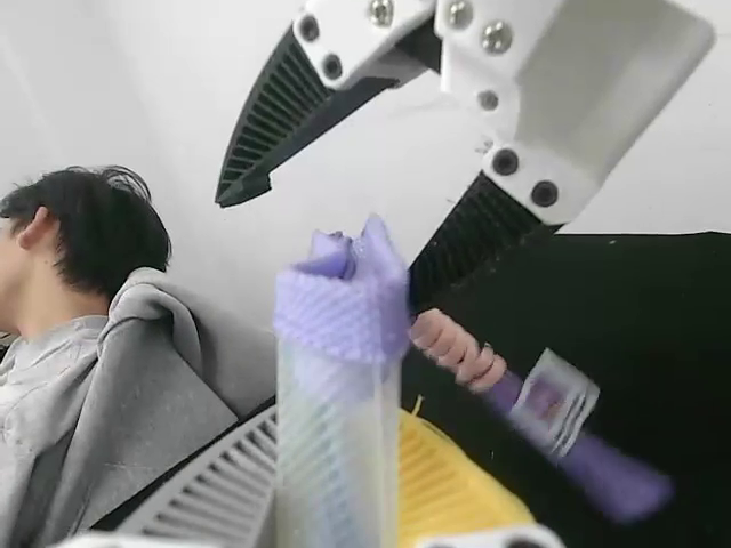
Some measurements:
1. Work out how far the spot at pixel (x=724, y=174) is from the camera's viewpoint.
approximately 0.608m
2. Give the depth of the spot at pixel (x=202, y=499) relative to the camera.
approximately 0.116m
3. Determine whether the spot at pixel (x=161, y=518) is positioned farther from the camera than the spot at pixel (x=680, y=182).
no
